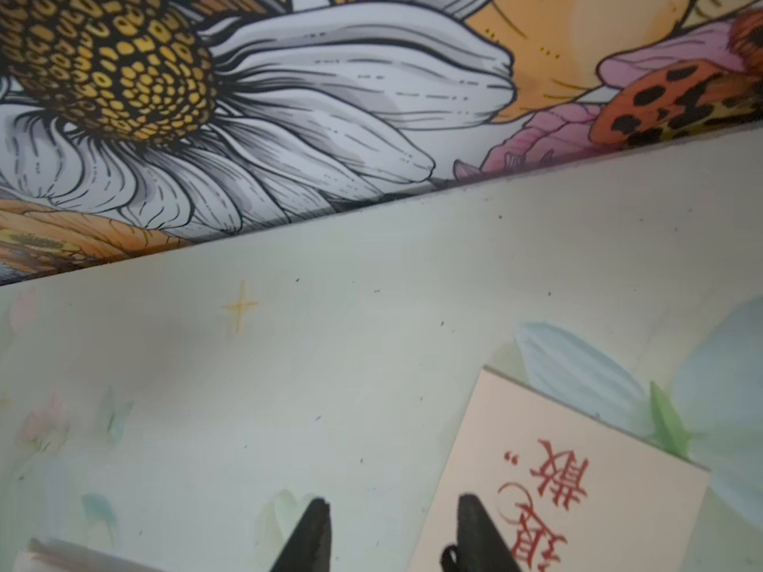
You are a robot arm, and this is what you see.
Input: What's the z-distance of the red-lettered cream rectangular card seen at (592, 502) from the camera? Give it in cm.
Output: 16.3 cm
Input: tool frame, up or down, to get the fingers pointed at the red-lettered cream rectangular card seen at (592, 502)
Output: down
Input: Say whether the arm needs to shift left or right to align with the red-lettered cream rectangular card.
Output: right
